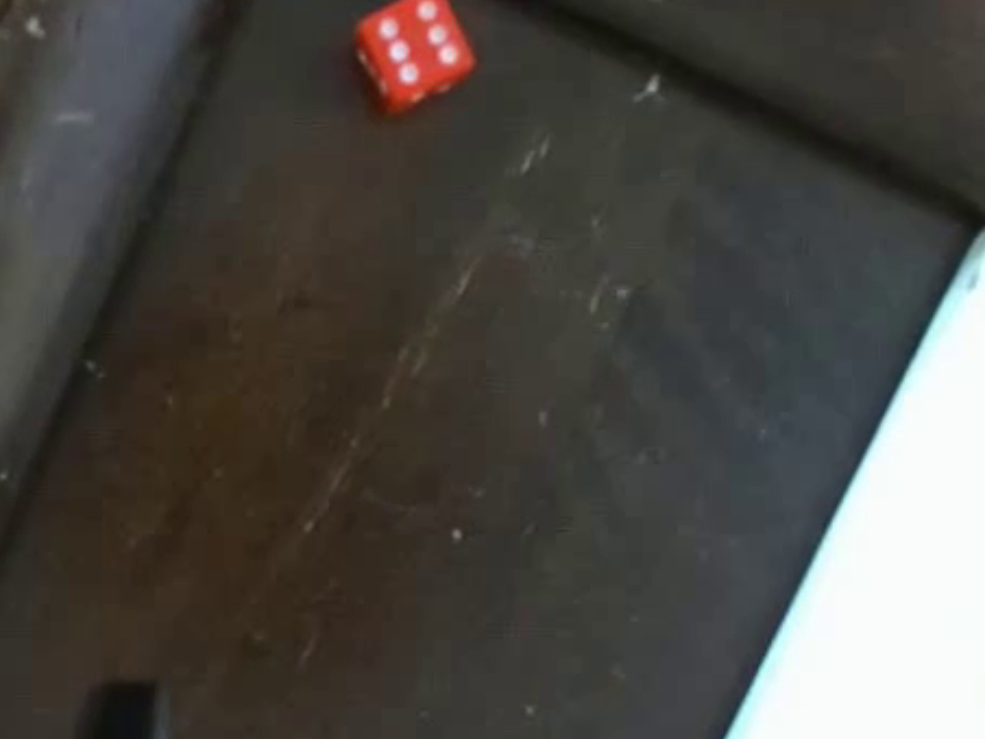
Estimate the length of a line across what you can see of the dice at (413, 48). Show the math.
Physical size ~ 1.8 cm
Edge pixels: (364, 73), (460, 26)
Size in pixels = sqrt((460 - 364)**2 + (73 - 26)**2) = 107 px
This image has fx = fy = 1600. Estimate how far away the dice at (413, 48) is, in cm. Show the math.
Distance = focal length * physical size / size in pixels = 1600 * 1.8 / 107 = 26.9 cm
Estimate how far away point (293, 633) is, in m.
0.292
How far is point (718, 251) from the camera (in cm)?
28.7
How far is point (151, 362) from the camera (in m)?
0.284
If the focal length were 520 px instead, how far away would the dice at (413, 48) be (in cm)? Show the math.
Distance = focal length * physical size / size in pixels = 520 * 1.8 / 107 = 8.7 cm
